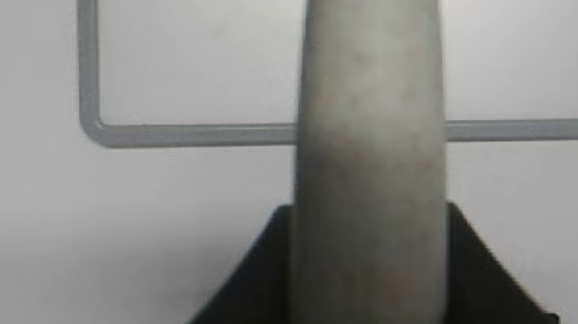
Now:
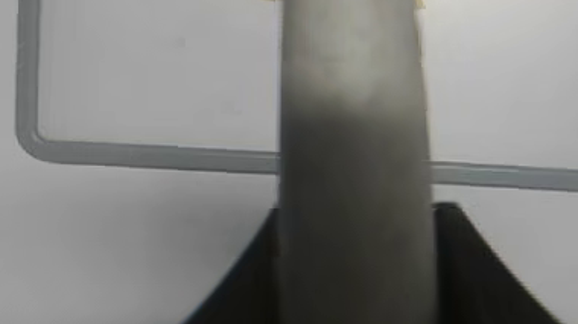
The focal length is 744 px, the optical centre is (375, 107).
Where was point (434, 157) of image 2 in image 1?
[452, 119]
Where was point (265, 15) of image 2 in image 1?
[296, 2]
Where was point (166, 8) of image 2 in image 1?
[209, 1]
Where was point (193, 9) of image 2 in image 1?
[233, 1]
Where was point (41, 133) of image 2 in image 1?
[103, 120]
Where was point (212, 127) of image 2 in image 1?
[255, 104]
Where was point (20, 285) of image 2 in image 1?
[87, 259]
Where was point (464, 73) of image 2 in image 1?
[474, 44]
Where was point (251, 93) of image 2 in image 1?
[288, 72]
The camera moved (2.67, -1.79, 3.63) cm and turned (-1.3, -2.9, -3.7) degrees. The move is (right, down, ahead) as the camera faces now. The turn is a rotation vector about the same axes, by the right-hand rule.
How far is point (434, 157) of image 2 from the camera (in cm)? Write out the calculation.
In image 1: (452, 119)
Lens distortion: small
Corrected for the turn = (452, 119) rotated by (1.3, 2.9, 3.7) degrees = (490, 108)
Disparity in x = 490 − 434 = 56 px
Pixels from centre = 490 − 375 = 115 px
Depth = (focal length × move right − pixels from centre × move ahead) / disparity = (744 × 2.67 − 115 × 3.63) / 56 = (1986.48 − 417.45) / 56 = 1569.03 / 56 = 28.0 cm
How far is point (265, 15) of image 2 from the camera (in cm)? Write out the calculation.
In image 1: (296, 2)
Lens distortion: small
Corrected for the turn = (296, 2) rotated by (1.3, 2.9, 3.7) degrees = (341, -18)
Disparity in x = 341 − 265 = 76 px
Pixels from centre = 341 − 375 = -34 px
Depth = (focal length × move right − pixels from centre × move ahead) / disparity = (744 × 2.67 − (-34) × 3.63) / 76 = (1986.48 − (-123.42)) / 76 = 2109.9 / 76 = 27.8 cm
